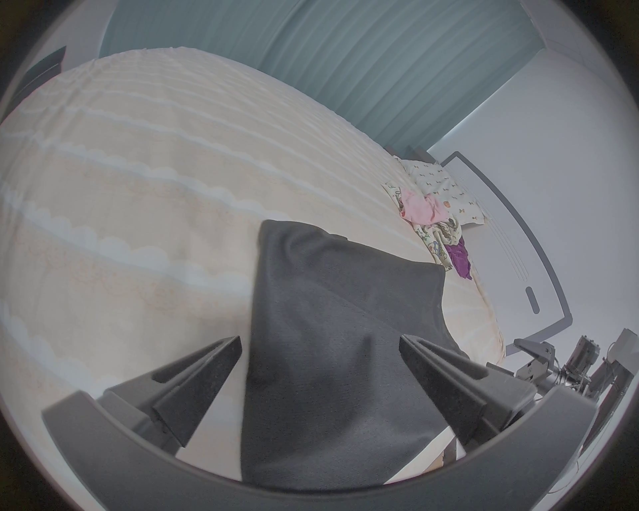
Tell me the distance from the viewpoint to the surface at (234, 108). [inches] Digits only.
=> 9.2
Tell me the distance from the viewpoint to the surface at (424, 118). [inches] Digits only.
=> 45.0
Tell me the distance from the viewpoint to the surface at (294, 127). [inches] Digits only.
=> 12.6
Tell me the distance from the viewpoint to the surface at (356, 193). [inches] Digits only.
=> 12.1
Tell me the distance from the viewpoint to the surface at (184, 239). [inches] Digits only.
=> 4.0
